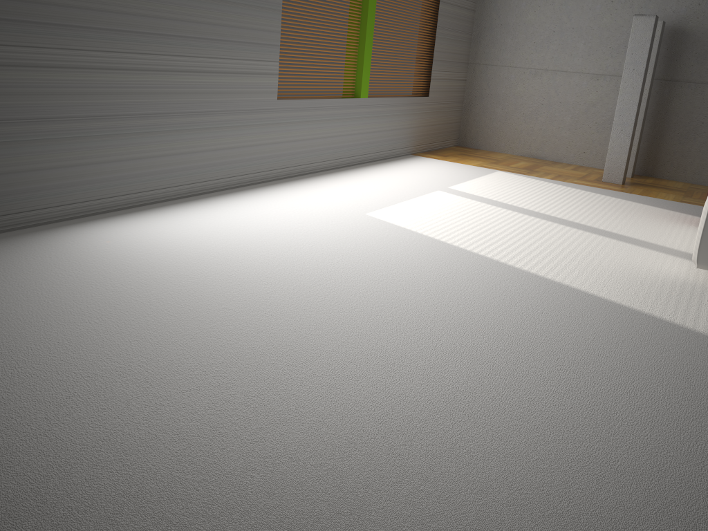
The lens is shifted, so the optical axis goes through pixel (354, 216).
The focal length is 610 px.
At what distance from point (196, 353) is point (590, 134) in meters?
6.36

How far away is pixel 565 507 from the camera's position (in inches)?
61.3

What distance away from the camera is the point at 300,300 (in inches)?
106

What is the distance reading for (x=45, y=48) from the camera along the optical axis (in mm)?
3218

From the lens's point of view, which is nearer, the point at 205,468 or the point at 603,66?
the point at 205,468

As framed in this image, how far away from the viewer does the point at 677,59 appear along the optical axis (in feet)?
22.0

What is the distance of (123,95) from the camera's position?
3676 mm

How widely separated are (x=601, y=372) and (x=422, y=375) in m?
0.70

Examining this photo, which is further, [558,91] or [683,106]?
[558,91]

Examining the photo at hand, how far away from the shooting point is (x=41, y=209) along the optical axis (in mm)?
3387

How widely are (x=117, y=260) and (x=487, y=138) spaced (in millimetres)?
5951

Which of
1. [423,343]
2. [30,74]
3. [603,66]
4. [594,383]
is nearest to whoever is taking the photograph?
[594,383]

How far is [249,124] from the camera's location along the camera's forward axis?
467 cm

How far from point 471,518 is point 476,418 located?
0.45m

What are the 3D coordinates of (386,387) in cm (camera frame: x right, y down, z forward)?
(11, 57, 205)

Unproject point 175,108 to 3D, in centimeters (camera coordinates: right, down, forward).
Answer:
(-118, -71, 404)

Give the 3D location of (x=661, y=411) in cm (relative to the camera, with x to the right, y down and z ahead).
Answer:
(103, 65, 206)

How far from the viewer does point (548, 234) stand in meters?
4.18

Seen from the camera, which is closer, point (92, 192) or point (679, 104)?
point (92, 192)

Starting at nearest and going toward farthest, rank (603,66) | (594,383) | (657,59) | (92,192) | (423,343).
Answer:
(594,383) < (423,343) < (92,192) < (657,59) < (603,66)

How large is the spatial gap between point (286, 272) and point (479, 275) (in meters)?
1.02

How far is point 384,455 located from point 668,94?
649 cm

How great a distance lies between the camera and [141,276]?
2.81m
